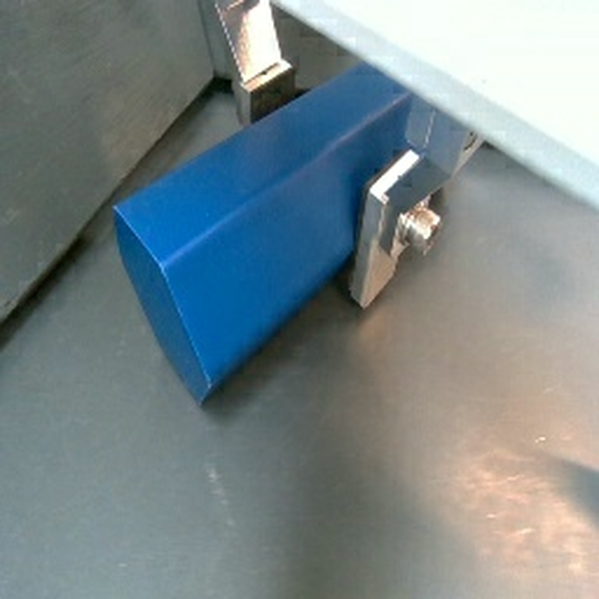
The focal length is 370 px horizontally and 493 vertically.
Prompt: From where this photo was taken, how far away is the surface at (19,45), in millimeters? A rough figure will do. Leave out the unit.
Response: 149

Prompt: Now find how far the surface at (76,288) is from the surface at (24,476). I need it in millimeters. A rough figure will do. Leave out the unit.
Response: 58

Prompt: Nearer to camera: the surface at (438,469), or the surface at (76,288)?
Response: surface at (438,469)

